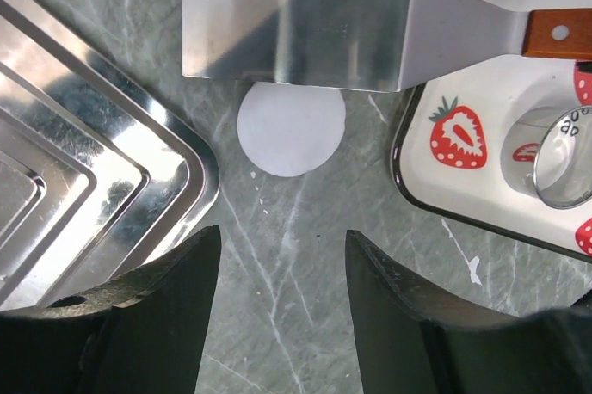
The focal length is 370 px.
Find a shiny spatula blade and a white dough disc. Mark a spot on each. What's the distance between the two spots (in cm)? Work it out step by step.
Shiny spatula blade: at (350, 36), depth ~ 20.9 cm
White dough disc: at (292, 115), depth ~ 25.8 cm
Gap in the image plane ~ 4.9 cm
Depth gap = 25.8 - 20.9 = 4.9 cm
Straight-line distance = sqrt(gap in the image plane**2 + depth gap**2) = sqrt(4.9**2 + 4.9**2) = 6.9 cm
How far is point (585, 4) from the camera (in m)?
0.286
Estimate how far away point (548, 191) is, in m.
0.322
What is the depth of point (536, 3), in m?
0.276
